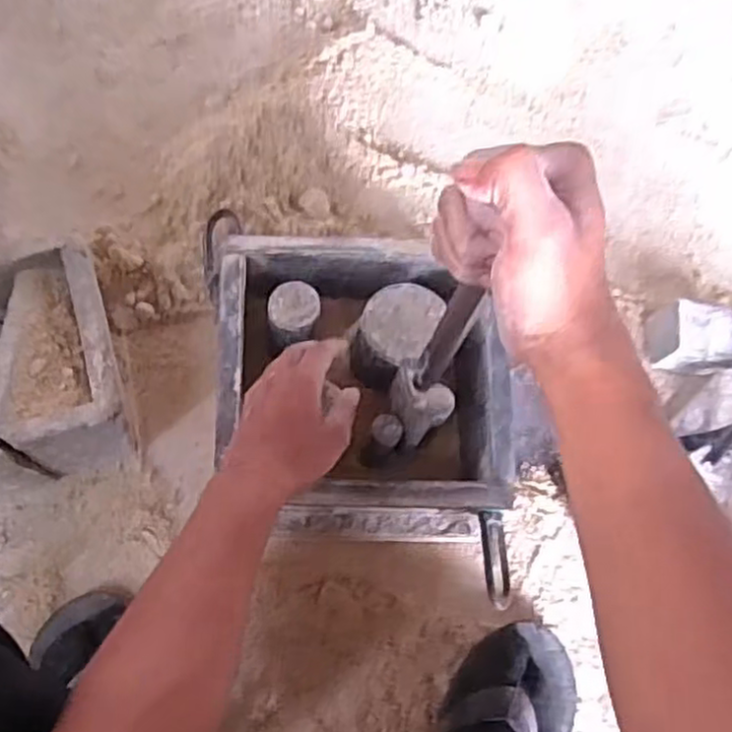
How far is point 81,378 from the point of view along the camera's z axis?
1.965ft

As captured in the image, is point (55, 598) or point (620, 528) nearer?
point (620, 528)

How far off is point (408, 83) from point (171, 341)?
1.278 feet

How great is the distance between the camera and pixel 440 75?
0.888m

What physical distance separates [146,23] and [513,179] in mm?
691

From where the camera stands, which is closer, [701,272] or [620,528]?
[620,528]

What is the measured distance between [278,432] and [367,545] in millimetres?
219

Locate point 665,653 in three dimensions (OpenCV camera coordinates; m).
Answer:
(0.126, 0.127, 0.308)

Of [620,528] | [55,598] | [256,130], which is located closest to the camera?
[620,528]

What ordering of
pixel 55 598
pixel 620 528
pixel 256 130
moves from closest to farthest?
1. pixel 620 528
2. pixel 55 598
3. pixel 256 130

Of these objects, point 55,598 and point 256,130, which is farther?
point 256,130

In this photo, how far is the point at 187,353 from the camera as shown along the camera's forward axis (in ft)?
2.355

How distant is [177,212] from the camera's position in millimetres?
764

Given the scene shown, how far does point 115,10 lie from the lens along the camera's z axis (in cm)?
86.9

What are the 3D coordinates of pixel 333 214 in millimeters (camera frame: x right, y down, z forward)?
(-45, -148, 795)

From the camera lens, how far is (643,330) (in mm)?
783

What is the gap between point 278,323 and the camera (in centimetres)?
61.0

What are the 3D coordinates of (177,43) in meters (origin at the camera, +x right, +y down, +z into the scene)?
(-0.224, -0.348, 0.857)

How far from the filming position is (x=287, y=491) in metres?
0.462

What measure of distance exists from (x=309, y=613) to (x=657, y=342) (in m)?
0.430

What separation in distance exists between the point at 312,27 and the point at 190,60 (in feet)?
0.459

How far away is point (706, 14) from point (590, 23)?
0.130 m

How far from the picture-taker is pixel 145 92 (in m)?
0.834
